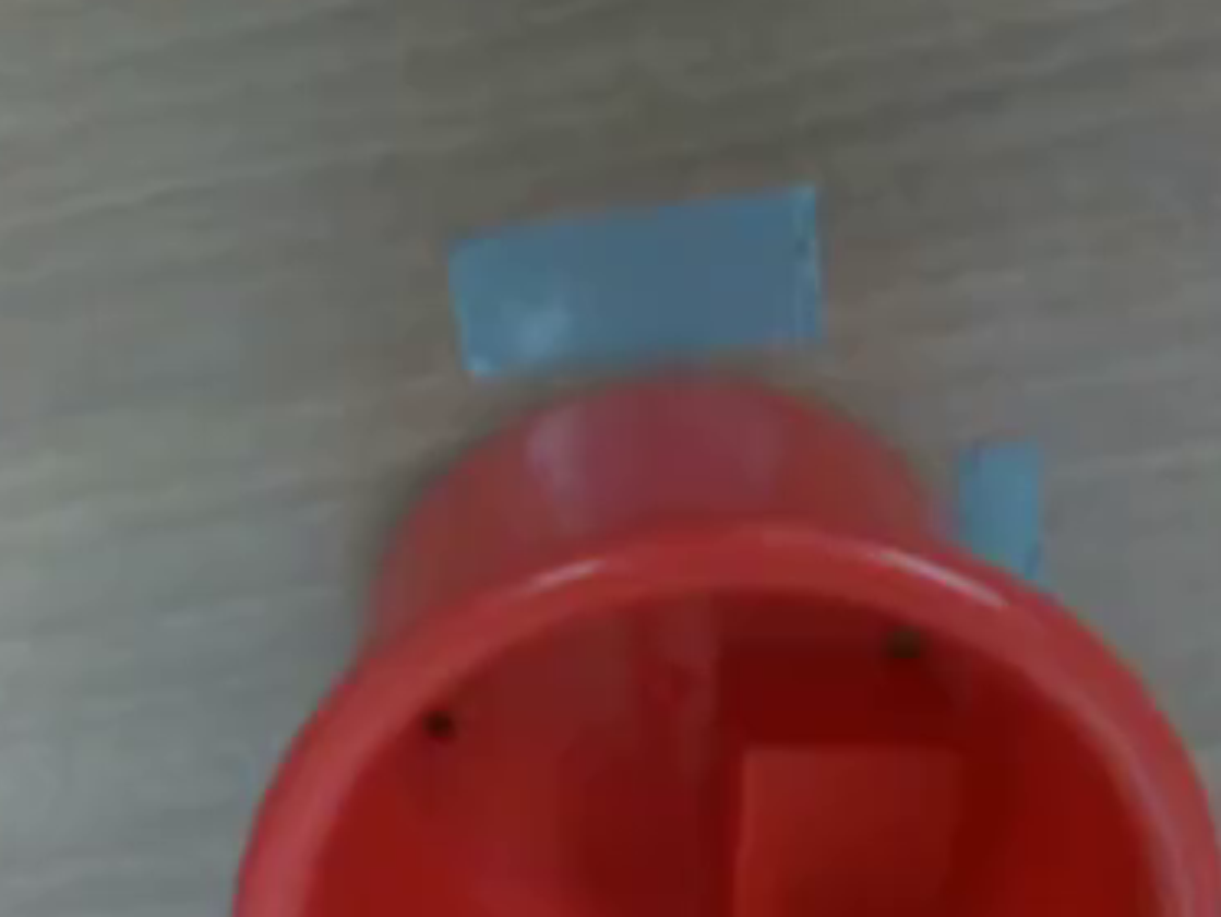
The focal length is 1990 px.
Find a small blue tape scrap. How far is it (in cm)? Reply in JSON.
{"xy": [679, 280], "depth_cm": 24.0}
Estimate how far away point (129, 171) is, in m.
0.236
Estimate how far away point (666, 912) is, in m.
0.267
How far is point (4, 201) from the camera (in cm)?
23.8
